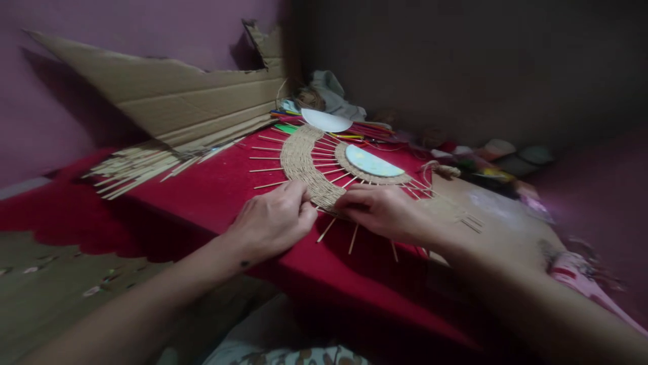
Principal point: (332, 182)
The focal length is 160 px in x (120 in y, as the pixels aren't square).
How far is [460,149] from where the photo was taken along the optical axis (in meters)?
0.452

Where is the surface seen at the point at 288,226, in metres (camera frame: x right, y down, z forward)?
(-0.041, 0.055, 0.150)

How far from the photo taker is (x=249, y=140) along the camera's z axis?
0.313 meters

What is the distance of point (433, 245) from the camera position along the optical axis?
0.146 m

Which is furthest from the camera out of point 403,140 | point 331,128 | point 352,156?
point 403,140

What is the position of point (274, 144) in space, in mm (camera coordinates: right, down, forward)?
(-116, -101, 322)

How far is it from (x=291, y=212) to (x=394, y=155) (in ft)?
1.112

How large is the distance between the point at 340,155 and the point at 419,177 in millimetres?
183

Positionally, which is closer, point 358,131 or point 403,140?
point 358,131

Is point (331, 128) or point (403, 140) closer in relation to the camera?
point (331, 128)

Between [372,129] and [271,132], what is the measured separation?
25.5cm

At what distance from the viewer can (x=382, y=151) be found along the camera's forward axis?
0.396 metres

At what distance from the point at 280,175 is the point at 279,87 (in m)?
0.297

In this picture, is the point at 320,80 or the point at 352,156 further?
the point at 320,80

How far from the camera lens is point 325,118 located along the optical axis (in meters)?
0.402

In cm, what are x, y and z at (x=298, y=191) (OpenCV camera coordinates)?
(-3.7, 1.4, 17.1)

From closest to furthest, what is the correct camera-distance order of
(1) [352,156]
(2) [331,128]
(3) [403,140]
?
(1) [352,156]
(2) [331,128]
(3) [403,140]

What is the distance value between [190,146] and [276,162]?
0.415ft

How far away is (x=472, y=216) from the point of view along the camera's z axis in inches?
11.10

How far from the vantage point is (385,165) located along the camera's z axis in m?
0.318

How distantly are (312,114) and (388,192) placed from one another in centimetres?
34.8

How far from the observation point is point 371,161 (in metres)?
0.317

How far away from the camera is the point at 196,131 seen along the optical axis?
0.248m
